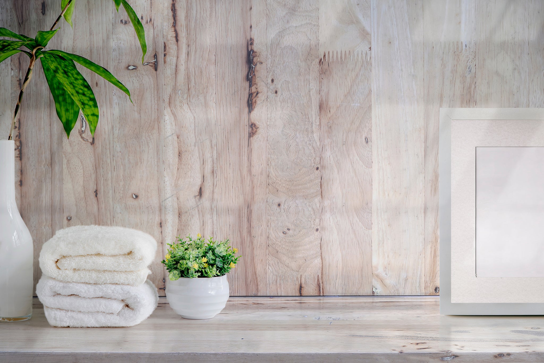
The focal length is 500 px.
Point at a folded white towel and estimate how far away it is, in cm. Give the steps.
Pixel: (96, 303)
Edge pixels: (40, 300), (155, 304)
Apparent span = √((155 − 40)² + (304 − 300)²) = 115 px
Physical span ≈ 17.5 cm
Distance from the camera = focal length × physical span ÷ apparent span = 500 × 17.5 ÷ 115 = 76.1 cm
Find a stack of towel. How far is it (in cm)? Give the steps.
Pixel: (97, 277)
Edge pixels: (38, 282), (150, 272)
Apparent span = √((150 − 38)² + (282 − 272)²) = 112 px
Physical span ≈ 17.1 cm
Distance from the camera = focal length × physical span ÷ apparent span = 500 × 17.1 ÷ 112 = 76.3 cm
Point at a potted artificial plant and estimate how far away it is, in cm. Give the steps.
Pixel: (199, 276)
Edge pixels: (191, 318), (205, 240)
Apparent span = √((205 − 191)² + (318 − 240)²) = 79 px
Physical span ≈ 12.5 cm
Distance from the camera = focal length × physical span ÷ apparent span = 500 × 12.5 ÷ 79 = 79.1 cm
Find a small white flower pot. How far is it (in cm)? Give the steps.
Pixel: (198, 296)
Edge pixels: (166, 298), (228, 294)
Apparent span = √((228 − 166)² + (298 − 294)²) = 62 px
Physical span ≈ 9.6 cm
Distance from the camera = focal length × physical span ÷ apparent span = 500 × 9.6 ÷ 62 = 77.4 cm
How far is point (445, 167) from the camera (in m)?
0.843
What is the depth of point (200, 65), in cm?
89.4
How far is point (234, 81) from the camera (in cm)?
89.4
